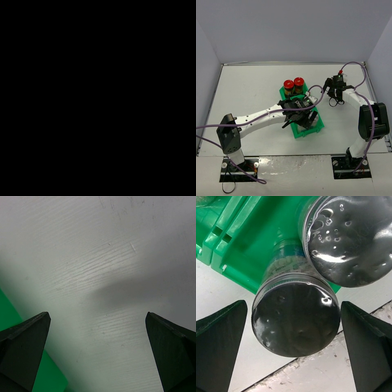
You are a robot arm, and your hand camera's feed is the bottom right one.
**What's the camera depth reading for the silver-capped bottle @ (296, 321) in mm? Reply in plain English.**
It's 114 mm away.

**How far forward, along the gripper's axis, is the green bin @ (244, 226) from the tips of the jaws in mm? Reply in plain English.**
Roughly 63 mm.

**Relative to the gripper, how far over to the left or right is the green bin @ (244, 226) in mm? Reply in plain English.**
45 mm left.

